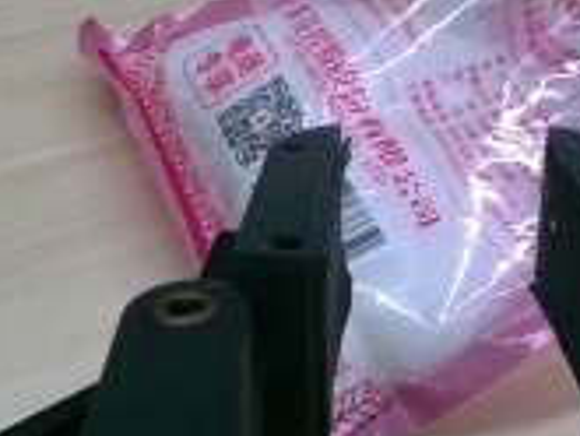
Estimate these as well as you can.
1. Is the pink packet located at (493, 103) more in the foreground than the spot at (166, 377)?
no
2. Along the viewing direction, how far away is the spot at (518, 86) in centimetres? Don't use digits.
twenty-one centimetres
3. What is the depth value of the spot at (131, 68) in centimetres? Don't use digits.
twenty-four centimetres
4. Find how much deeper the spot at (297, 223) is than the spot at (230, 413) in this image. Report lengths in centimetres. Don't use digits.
two centimetres
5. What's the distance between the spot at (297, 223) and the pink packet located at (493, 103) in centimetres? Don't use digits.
thirteen centimetres
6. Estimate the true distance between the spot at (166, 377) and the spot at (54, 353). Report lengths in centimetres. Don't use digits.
thirteen centimetres
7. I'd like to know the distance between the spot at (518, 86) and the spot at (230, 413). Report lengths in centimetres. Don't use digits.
seventeen centimetres
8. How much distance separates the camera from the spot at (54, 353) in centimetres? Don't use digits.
nineteen centimetres
